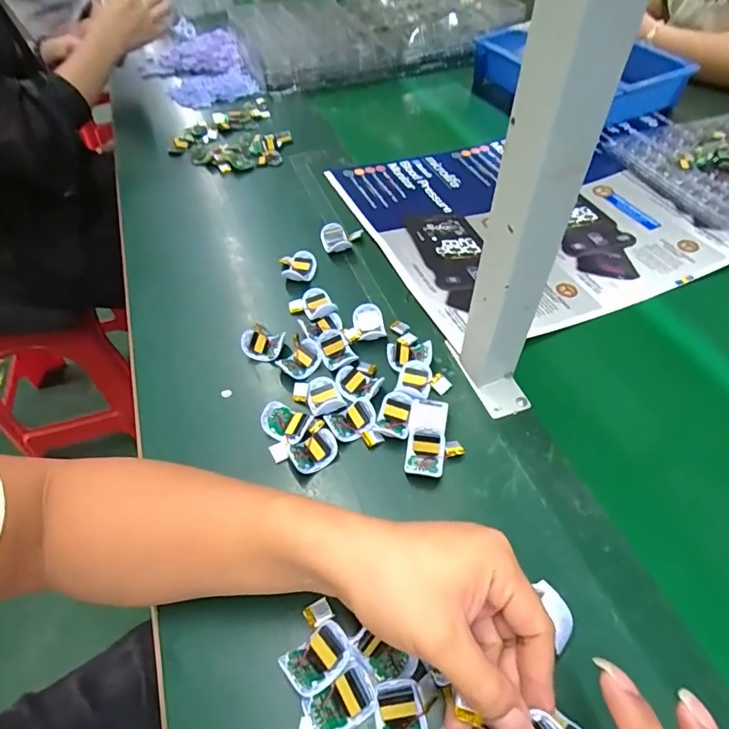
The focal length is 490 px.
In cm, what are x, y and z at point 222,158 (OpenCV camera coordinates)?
(-20.8, -30.4, 71.4)

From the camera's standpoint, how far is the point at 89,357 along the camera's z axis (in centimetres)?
102.6

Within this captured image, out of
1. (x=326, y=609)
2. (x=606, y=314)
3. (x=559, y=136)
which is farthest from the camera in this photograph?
(x=606, y=314)

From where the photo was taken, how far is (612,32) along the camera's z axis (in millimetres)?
225

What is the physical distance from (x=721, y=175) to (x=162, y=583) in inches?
30.82

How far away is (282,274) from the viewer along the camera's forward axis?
1.784 feet

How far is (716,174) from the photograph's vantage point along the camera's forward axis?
0.64m

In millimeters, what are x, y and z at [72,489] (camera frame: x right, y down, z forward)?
(-196, 84, 326)

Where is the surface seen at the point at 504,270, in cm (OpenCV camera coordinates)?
(9.7, -6.5, 33.7)

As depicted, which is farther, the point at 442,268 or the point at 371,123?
the point at 371,123

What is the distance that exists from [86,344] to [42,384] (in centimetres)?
53.4

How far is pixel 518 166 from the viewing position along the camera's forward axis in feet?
0.96

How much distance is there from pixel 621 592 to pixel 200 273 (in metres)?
0.52

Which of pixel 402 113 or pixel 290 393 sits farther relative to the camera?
pixel 402 113

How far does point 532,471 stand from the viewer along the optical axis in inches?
15.51

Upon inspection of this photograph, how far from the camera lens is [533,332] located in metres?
0.49

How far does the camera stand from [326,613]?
0.34m

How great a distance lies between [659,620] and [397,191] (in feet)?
1.82

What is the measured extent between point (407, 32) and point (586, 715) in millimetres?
993

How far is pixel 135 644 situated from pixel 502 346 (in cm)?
45.0

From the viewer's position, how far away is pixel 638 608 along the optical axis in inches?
12.87

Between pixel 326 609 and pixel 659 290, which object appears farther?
pixel 659 290

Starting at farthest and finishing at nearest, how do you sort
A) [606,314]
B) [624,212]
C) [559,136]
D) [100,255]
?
[100,255]
[624,212]
[606,314]
[559,136]
